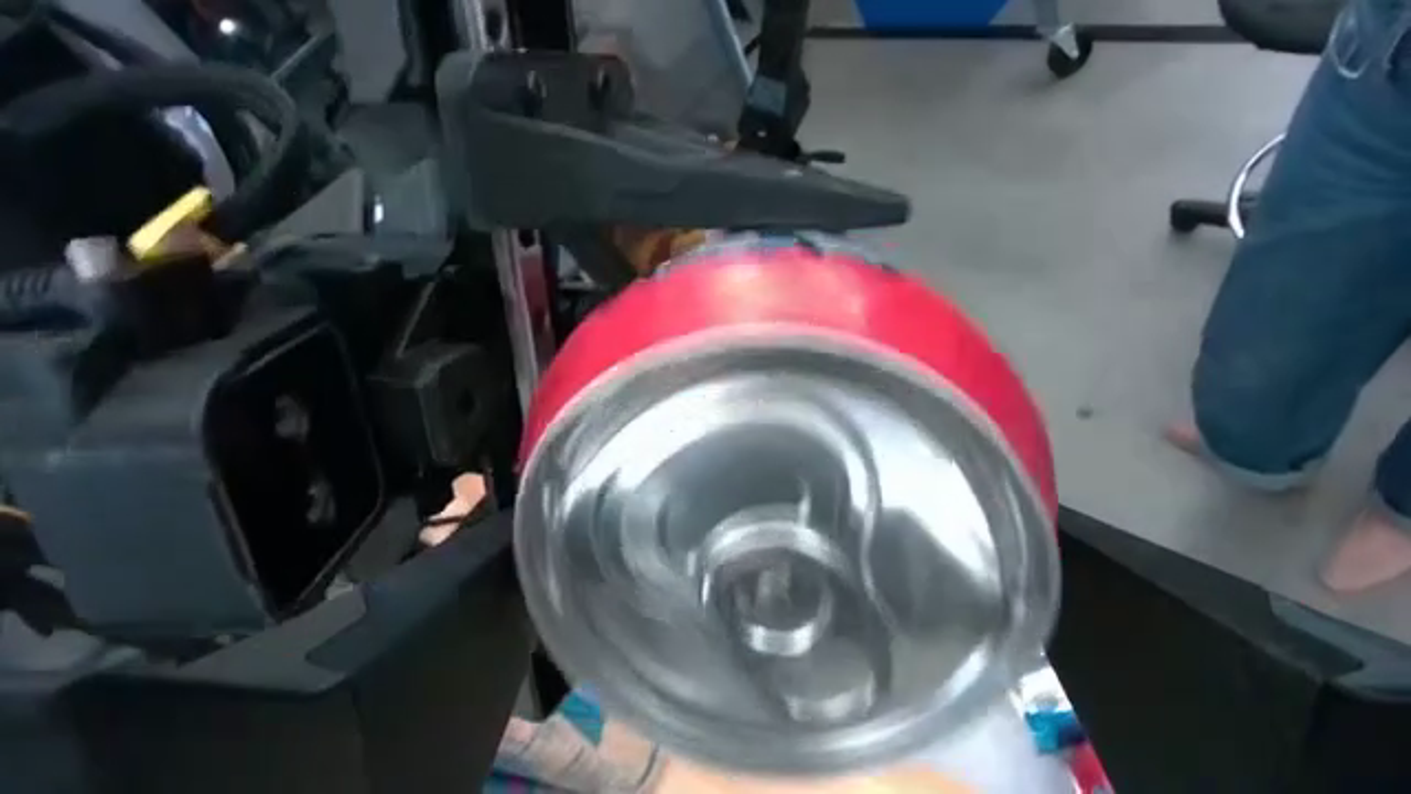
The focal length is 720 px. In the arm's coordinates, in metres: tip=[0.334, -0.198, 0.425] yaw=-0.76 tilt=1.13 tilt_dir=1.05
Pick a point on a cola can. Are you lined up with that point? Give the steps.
Cola can: at (785, 550)
Where the gripper would land if lowered vertically: (777, 528)
Offset right in the image ≈ 0.010 m
Offset up in the image ≈ -0.018 m
Image right, in the arm's axes = (cos(yaw), sin(yaw)) = (cos(-0.76), sin(-0.76)) = (0.725, -0.689)
Image up, in the arm's axes = (-sin(yaw), cos(yaw)) = (0.689, 0.725)
Move = offset right × image right + offset up × image up = 0.010 × (0.725, -0.689) + (-0.018) × (0.689, 0.725) = (-0.005, -0.020) m
Goal = tip + move = (0.334, -0.198) + (-0.005, -0.020) = (0.329, -0.218) m
Distance to move = √((-0.005)² + (-0.020)²) = 0.021 m
Lined up (within 0.02 m)? 0.021 ≥ 0.02, so no
